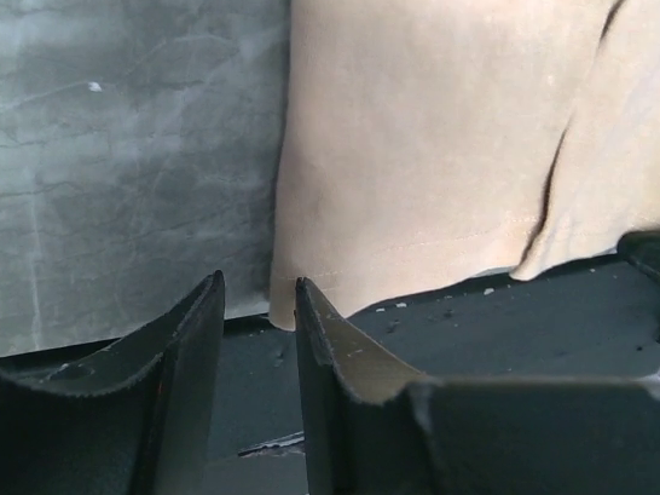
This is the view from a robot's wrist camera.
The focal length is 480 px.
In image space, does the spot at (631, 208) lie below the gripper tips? No.
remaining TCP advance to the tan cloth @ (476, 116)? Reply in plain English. Along the gripper's pointing direction, the tan cloth @ (476, 116) lies ahead of the fingertips by 5.5 centimeters.
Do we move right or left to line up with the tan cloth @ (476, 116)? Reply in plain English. To center on the tan cloth @ (476, 116), the arm must translate right.
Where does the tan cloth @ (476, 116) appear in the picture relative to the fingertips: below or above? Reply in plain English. The tan cloth @ (476, 116) appears above the fingertips in the picture.
